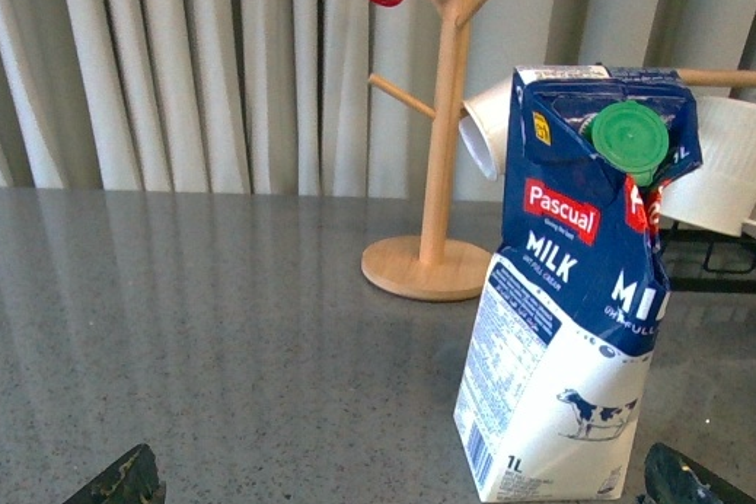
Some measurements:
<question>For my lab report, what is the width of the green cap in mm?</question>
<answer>30</answer>
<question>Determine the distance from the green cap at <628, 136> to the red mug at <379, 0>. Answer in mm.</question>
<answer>293</answer>
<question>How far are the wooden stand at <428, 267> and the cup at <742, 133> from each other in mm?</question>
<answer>263</answer>
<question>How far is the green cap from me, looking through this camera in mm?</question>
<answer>221</answer>
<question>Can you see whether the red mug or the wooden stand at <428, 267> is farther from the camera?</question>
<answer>wooden stand</answer>
